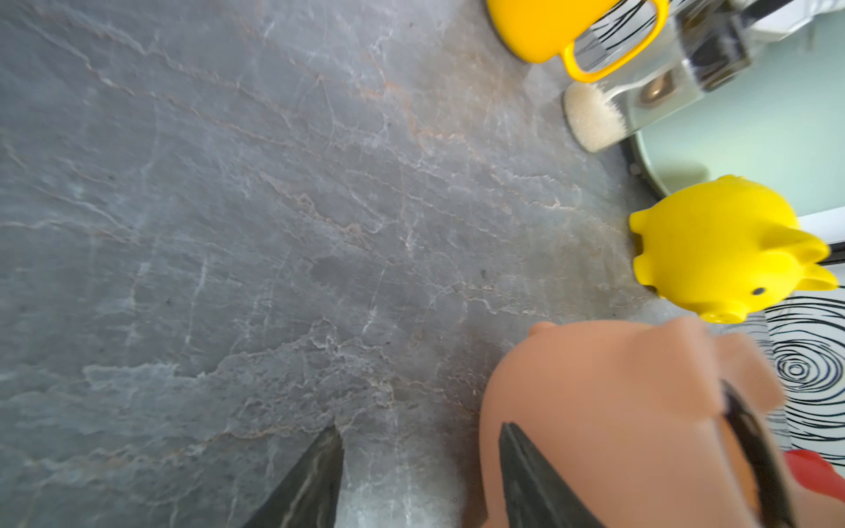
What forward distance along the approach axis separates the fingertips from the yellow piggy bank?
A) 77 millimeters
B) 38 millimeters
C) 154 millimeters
C)
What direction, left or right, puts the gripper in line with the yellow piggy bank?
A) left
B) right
B)
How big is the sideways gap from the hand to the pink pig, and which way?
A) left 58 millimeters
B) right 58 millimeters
B)
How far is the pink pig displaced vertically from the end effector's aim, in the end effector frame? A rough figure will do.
up 16 millimeters
